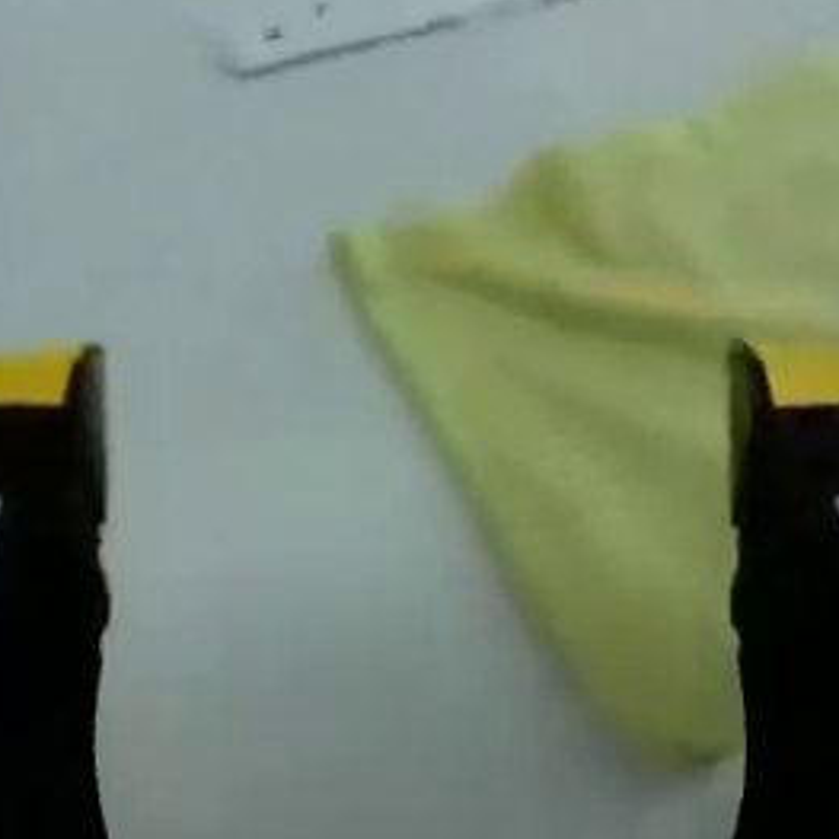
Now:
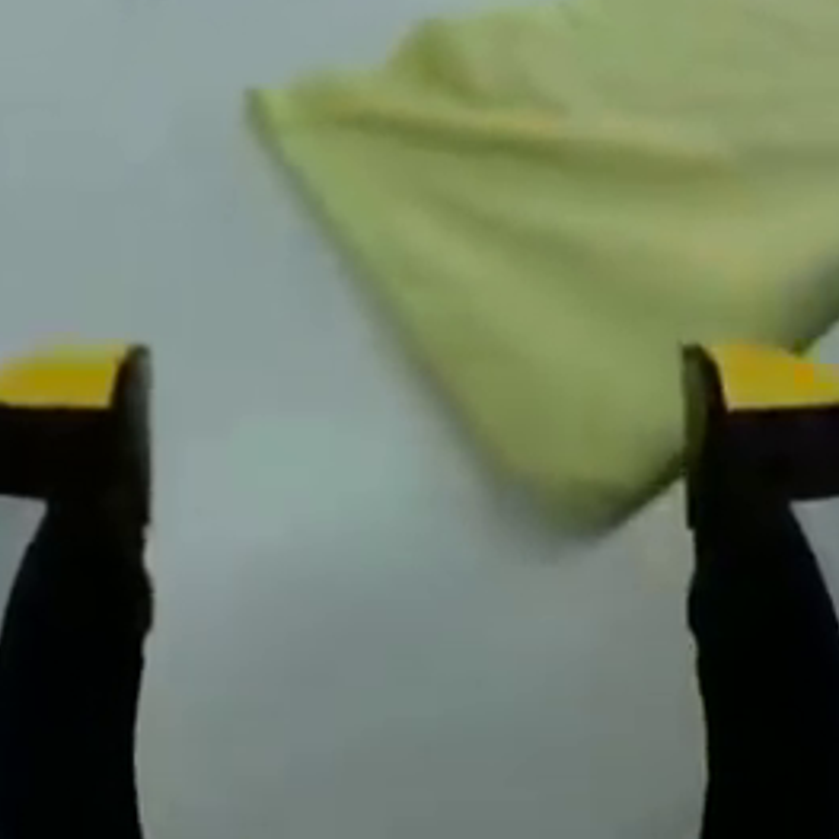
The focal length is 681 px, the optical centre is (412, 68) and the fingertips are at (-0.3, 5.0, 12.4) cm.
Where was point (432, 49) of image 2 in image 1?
[550, 184]
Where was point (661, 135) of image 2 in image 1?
[800, 302]
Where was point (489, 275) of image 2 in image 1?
[604, 492]
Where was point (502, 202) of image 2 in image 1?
[623, 395]
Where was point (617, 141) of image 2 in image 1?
[752, 313]
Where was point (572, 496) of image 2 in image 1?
[665, 744]
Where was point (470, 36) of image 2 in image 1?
[594, 169]
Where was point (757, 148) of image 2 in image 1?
out of view
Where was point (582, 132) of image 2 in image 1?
[715, 302]
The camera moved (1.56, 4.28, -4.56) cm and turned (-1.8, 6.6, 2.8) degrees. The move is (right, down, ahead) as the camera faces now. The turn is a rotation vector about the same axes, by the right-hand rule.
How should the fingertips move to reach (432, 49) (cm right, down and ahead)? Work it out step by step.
Same point in image 1: (550, 184)
Lens distortion: small
Corrected for the turn = (550, 184) rotated by (1.8, -6.6, -2.8) degrees = (474, 155)
Parallax in y = 155 - 49 = 106 px
Pixels from centre = 155 - 68 = 87 px
Depth = (focal length * move down - pixels from centre * move ahead) / parallax = (681 * 4.28 - 87 * (-4.56)) / 106 = (2914.68 - (-396.72)) / 106 = 3311.4 / 106 = 31.2 cm
Right of the camera = (x - centre x) * depth / focal length = (432 - 412) * 31.2 / 681 = 0.9 cm
Down from the camera = (y - centre y) * depth / focal length = (49 - 68) * 31.2 / 681 = -0.9 cm
From the fingertips = (right, down, depth) - fingertips = (0.9, -0.9, 31.2) - (-0.3, 5.0, 12.4) = (1.2, -5.9, 18.8) cm
Between the fingers? no
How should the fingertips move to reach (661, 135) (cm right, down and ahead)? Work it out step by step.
Same point in image 1: (800, 302)
Lens distortion: too large to triangulate
Depth by eye ≈ 25.8 cm
Right of the camera ≈ 10.0 cm
Down from the camera ≈ 2.7 cm
From the fingertips = (right, down, depth) - fingertips = (10.0, 2.7, 25.8) - (-0.3, 5.0, 12.4) = (10.3, -2.3, 13.4) cm
Between the fingers? no
